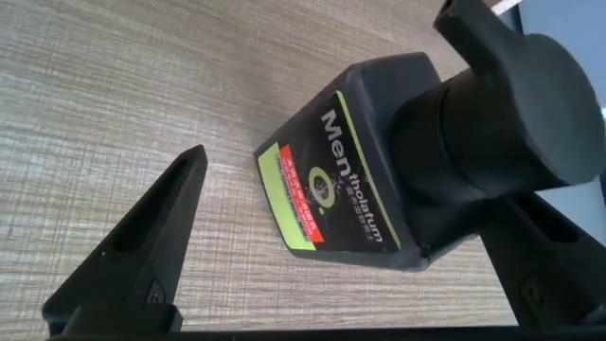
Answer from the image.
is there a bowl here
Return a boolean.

False

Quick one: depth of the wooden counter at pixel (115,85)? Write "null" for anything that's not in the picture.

15.0 centimetres or so.

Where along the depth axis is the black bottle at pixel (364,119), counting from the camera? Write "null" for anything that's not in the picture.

9.8 centimetres.

